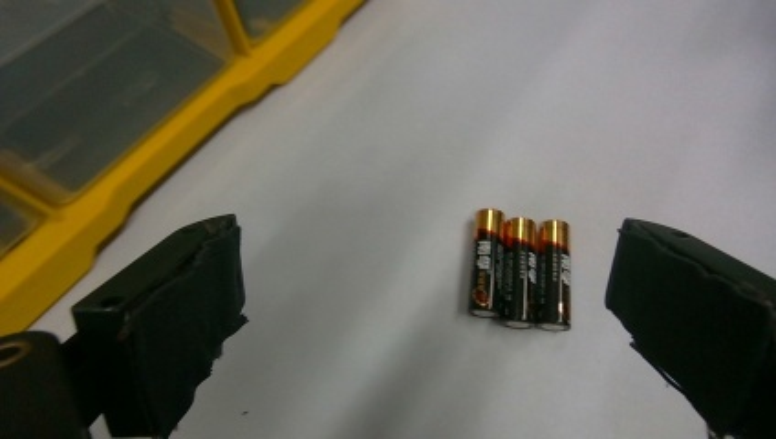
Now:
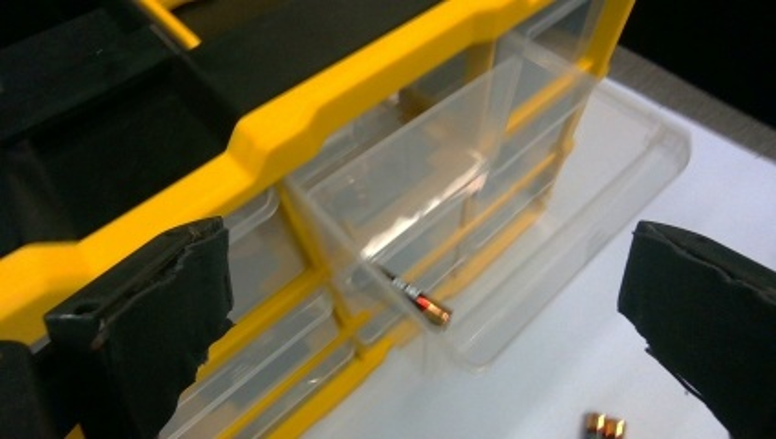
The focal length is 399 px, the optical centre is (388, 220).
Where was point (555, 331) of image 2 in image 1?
[436, 122]
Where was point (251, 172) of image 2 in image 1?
out of view
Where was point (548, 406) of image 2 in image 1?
[435, 236]
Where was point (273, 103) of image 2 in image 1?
out of view
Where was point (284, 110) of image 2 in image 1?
out of view
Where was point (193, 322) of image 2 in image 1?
on the gripper
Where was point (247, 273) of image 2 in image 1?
out of view
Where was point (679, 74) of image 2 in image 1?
out of view
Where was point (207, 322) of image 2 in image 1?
on the gripper
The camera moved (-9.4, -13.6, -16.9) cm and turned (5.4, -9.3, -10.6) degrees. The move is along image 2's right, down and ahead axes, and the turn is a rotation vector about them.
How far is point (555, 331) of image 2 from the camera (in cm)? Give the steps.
Same point in image 1: (436, 122)
Lens distortion: small
With the camera's turn undone = (436, 122) rotated by (-5.4, 9.3, 10.6) degrees = (516, 175)
Parallax in y = 175 - 331 = -156 px
Pixels from centre = 175 - 220 = -45 px
Depth = (focal length * move down - pixels from centre * move ahead) / parallax = (399 * (-13.6) - (-45) * (-16.9)) / (-156) = (-5426.4 - 760.5) / (-156) = -6186.9 / (-156) = 39.7 cm
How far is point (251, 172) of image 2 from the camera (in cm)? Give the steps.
Same point in image 1: out of view, so can't triangulate
Estimated depth ~ 13.1 cm
